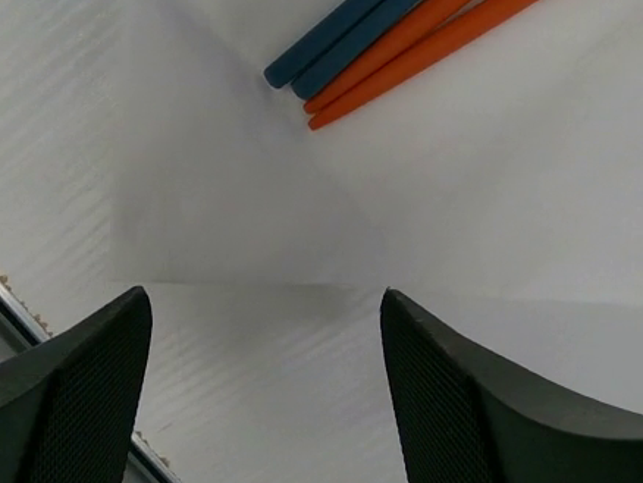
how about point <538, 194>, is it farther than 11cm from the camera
yep

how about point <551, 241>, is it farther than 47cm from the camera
nope

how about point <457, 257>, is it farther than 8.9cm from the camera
yep

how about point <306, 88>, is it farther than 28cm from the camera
nope

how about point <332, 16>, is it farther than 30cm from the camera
nope

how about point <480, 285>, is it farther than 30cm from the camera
nope

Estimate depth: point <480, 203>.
18.7cm

